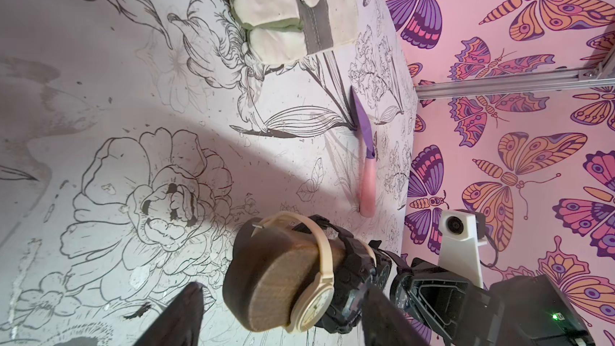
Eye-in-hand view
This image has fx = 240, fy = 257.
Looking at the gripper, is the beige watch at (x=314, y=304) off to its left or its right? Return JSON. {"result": "right"}
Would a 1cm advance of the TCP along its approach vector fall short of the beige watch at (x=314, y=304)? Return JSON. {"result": true}
